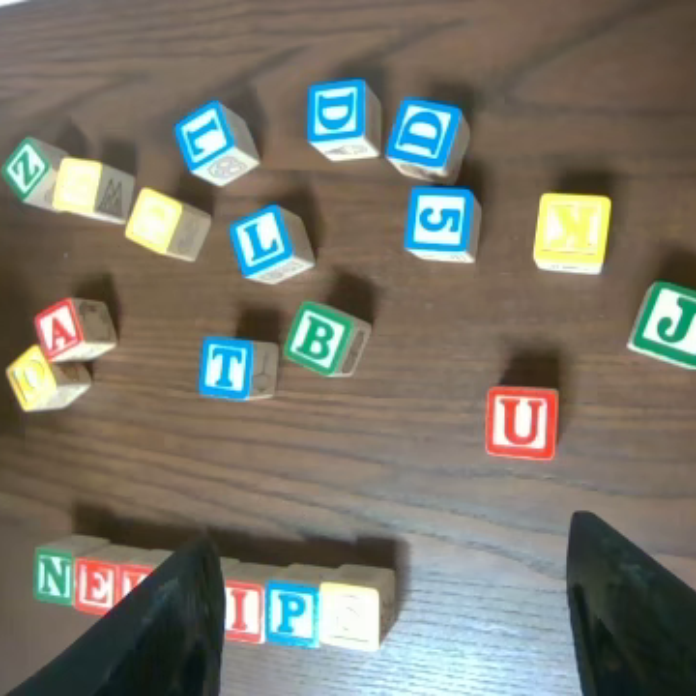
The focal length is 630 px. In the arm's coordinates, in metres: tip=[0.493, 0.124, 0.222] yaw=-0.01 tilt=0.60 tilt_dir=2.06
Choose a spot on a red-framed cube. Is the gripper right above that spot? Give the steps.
Red-framed cube: pixel (521, 418)
Going straight down, the gripper lands at: (512, 461)
Offset right in the picture ≈ 0.004 m
Offset up in the picture ≈ 0.019 m
Picture right, in the arm's axes = (cos(yaw), sin(yaw)) = (cos(-0.01), sin(-0.01)) = (1.000, -0.010)
Picture up, in the arm's axes = (-sin(yaw), cos(yaw)) = (0.010, 1.000)
Move = offset right · picture right + offset up · picture up = 0.004 · (1.000, -0.010) + 0.019 · (0.010, 1.000) = (0.004, 0.019) m
Goal = tip + move = (0.493, 0.124) + (0.004, 0.019) = (0.497, 0.143) m
Distance to move = √(0.004² + 0.019²) = 0.019 m
Lined up (within 0.02 m)? 0.019 < 0.02, so yes
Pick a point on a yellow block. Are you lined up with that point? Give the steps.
Yellow block: pixel (571, 229)
Going straight down, the gripper lands at: (512, 461)
Offset right in the picture ≈ 0.028 m
Offset up in the picture ≈ 0.102 m
Picture right, in the arm's axes = (cos(yaw), sin(yaw)) = (cos(-0.01), sin(-0.01)) = (1.000, -0.010)
Picture up, in the arm's axes = (-sin(yaw), cos(yaw)) = (0.010, 1.000)
Move = offset right · picture right + offset up · picture up = 0.028 · (1.000, -0.010) + 0.102 · (0.010, 1.000) = (0.029, 0.102) m
Goal = tip + move = (0.493, 0.124) + (0.029, 0.102) = (0.522, 0.226) m
Distance to move = √(0.029² + 0.102²) = 0.106 m
Lined up (within 0.02 m)? 0.106 ≥ 0.02, so no
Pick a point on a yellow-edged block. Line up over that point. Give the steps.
Yellow-edged block: pixel (47, 385)
Going straight down, the gripper lands at: (512, 461)
Offset right in the picture ≈ -0.267 m
Offset up in the picture ≈ 0.034 m
Picture right, in the arm's axes = (cos(yaw), sin(yaw)) = (cos(-0.01), sin(-0.01)) = (1.000, -0.010)
Picture up, in the arm's axes = (-sin(yaw), cos(yaw)) = (0.010, 1.000)
Move = offset right · picture right + offset up · picture up = -0.267 · (1.000, -0.010) + 0.034 · (0.010, 1.000) = (-0.267, 0.037) m
Goal = tip + move = (0.493, 0.124) + (-0.267, 0.037) = (0.226, 0.161) m
Distance to move = √((-0.267)² + 0.037²) = 0.270 m
Already lined up (within 0.02 m)? 0.270 ≥ 0.02, so no
